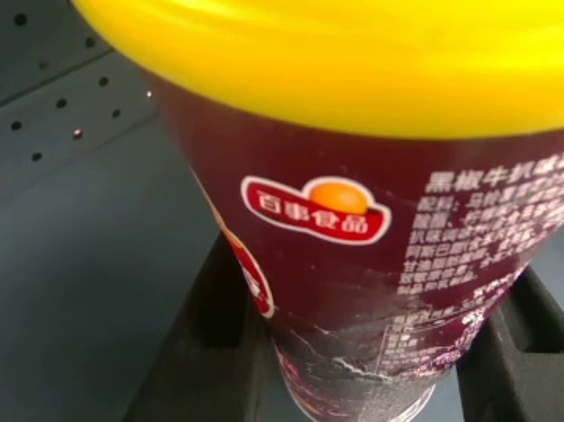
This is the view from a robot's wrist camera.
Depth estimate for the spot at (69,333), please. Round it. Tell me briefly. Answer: The camera is 25 centimeters from the spot at (69,333).
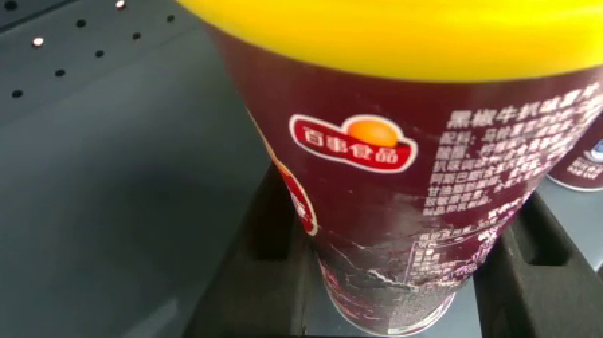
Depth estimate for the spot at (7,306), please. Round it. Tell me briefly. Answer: The camera is 23 centimeters from the spot at (7,306).
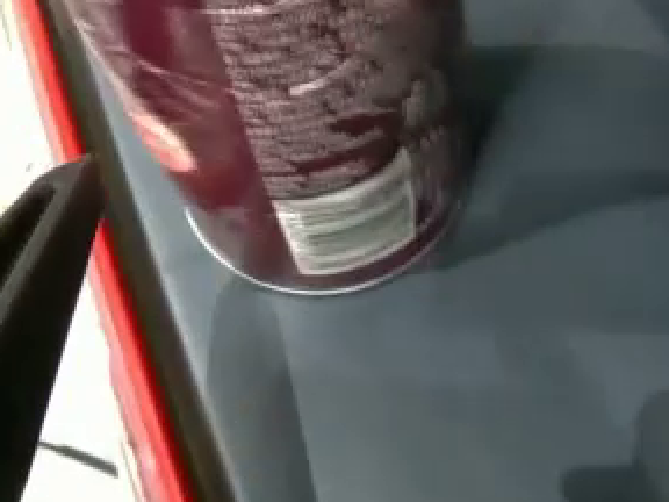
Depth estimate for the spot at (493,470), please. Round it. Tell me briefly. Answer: The camera is 16 centimeters from the spot at (493,470).
